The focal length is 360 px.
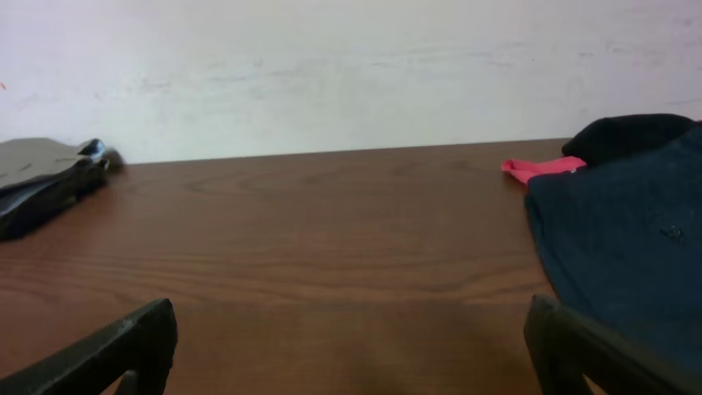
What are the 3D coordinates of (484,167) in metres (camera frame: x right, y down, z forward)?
(0.198, -0.041, 0.516)

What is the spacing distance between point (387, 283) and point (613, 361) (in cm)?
28.1

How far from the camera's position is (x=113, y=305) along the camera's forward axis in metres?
0.355

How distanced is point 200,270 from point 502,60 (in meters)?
0.495

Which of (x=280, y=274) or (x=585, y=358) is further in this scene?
(x=280, y=274)

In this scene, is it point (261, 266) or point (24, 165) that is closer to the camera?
point (261, 266)

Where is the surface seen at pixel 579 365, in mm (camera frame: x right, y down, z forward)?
(49, 36, 75)

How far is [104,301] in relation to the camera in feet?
1.185

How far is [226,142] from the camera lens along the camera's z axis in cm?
63.4

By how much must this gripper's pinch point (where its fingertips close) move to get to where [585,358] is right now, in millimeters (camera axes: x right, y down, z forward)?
(49, -1, -22)

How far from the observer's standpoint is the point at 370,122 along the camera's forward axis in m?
0.586

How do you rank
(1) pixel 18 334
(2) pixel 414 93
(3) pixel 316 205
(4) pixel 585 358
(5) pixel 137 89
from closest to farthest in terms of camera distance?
1. (4) pixel 585 358
2. (1) pixel 18 334
3. (3) pixel 316 205
4. (2) pixel 414 93
5. (5) pixel 137 89

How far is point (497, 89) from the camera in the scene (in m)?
0.539

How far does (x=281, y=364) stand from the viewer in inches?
10.91

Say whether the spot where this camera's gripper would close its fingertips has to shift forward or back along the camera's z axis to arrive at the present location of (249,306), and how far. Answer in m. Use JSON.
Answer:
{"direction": "forward", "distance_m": 0.239}

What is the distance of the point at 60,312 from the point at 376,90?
0.482 m

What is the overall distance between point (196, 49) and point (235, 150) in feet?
0.572

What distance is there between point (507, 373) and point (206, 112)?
57.1 centimetres

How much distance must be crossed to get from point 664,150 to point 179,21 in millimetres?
662

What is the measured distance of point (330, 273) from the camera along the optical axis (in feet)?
1.182

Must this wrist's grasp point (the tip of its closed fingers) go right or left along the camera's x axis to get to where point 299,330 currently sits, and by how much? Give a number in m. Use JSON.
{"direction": "left", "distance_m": 0.041}

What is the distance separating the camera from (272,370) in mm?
274

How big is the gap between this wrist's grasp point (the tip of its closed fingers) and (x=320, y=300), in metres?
0.247

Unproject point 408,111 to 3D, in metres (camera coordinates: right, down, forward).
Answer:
(0.097, -0.135, 0.570)

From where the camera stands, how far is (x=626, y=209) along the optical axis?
1.154ft

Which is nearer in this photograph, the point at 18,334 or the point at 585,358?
the point at 585,358

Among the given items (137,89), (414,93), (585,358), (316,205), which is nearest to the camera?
(585,358)
